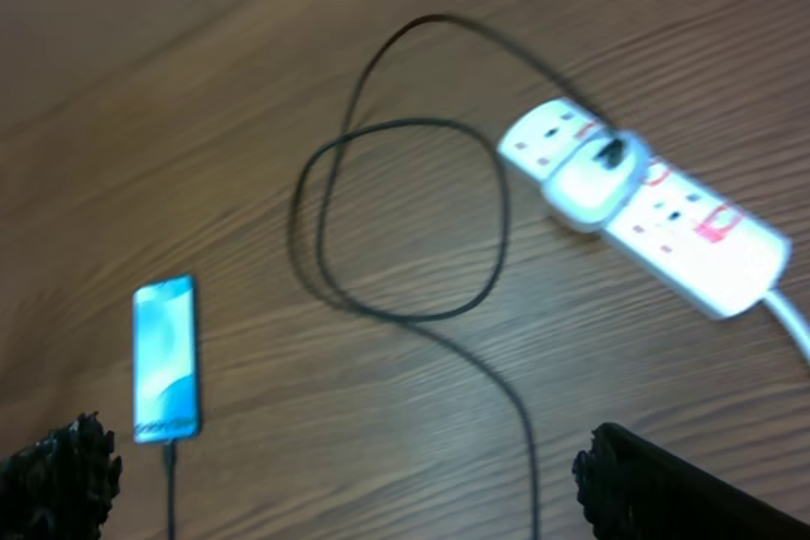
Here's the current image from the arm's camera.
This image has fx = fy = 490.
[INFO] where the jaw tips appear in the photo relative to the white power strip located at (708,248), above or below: below
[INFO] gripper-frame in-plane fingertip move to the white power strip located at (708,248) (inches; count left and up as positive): (-9, -2)
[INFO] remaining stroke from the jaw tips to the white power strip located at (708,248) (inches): 9
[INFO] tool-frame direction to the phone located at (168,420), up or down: down
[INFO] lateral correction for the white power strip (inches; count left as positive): -9
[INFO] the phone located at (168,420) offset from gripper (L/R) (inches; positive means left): 7
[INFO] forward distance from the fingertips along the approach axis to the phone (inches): 11
